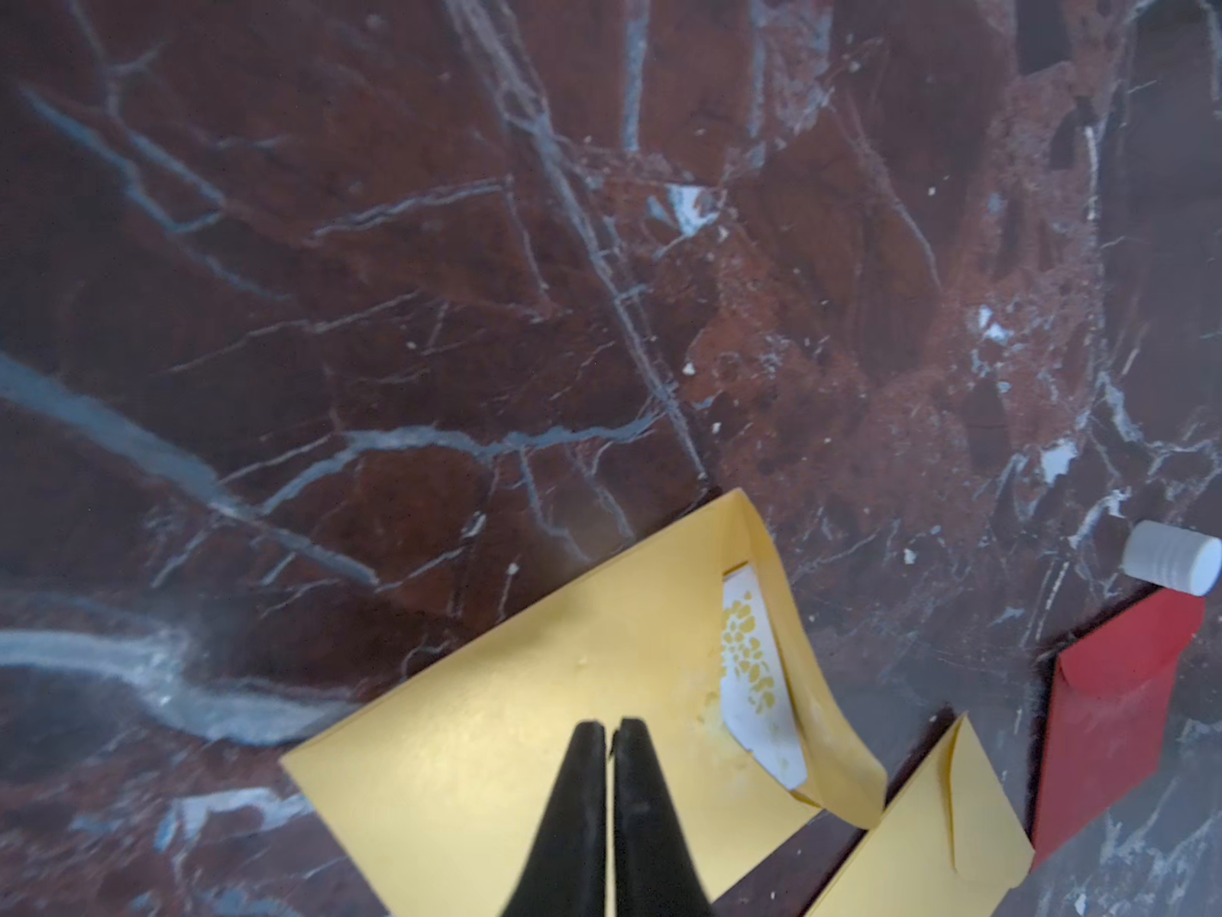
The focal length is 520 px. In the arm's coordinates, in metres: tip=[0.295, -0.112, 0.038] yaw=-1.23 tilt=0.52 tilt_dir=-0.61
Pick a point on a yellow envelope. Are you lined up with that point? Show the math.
Yellow envelope: at (514, 763)
Spot straight below the gripper: (563, 671)
Error right in the image ≈ -0.012 m
Error up in the image ≈ -0.018 m
Image right, in the arm's axes = (cos(yaw), sin(yaw)) = (cos(-1.23), sin(-1.23)) = (0.334, -0.942)
Image up, in the arm's axes = (-sin(yaw), cos(yaw)) = (0.942, 0.334)
Move = error right × image right + error up × image up = -0.012 × (0.334, -0.942) + (-0.018) × (0.942, 0.334) = (-0.021, 0.005) m
Target = tip + move = (0.295, -0.112) + (-0.021, 0.005) = (0.274, -0.107) m
Distance to move = √((-0.021)² + 0.005²) = 0.022 m
Lined up (within 0.02 m)? 0.022 ≥ 0.02, so no
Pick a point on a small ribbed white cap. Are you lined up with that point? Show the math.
Small ribbed white cap: at (1173, 555)
Spot straight below the gripper: (563, 671)
Error right in the image ≈ 0.255 m
Error up in the image ≈ -0.008 m, ignoring height (the point only appears above the landing spot because of the viewpoint)
Image right, in the arm's axes = (cos(yaw), sin(yaw)) = (cos(-1.23), sin(-1.23)) = (0.334, -0.942)
Image up, in the arm's axes = (-sin(yaw), cos(yaw)) = (0.942, 0.334)
Move = error right × image right + error up × image up = 0.255 × (0.334, -0.942) + (-0.008) × (0.942, 0.334) = (0.078, -0.243) m
Target = tip + move = (0.295, -0.112) + (0.078, -0.243) = (0.373, -0.355) m
Distance to move = √(0.078² + (-0.243)²) = 0.255 m
Lined up (within 0.02 m)? 0.255 ≥ 0.02, so no
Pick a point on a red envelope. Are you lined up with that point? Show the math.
Red envelope: at (1110, 714)
Spot straight below the gripper: (563, 671)
Error right in the image ≈ 0.257 m
Error up in the image ≈ -0.083 m
Image right, in the arm's axes = (cos(yaw), sin(yaw)) = (cos(-1.23), sin(-1.23)) = (0.334, -0.942)
Image up, in the arm's axes = (-sin(yaw), cos(yaw)) = (0.942, 0.334)
Move = error right × image right + error up × image up = 0.257 × (0.334, -0.942) + (-0.083) × (0.942, 0.334) = (0.008, -0.270) m
Target = tip + move = (0.295, -0.112) + (0.008, -0.270) = (0.303, -0.382) m
Distance to move = √(0.008² + (-0.270)²) = 0.270 m
Lined up (within 0.02 m)? 0.270 ≥ 0.02, so no
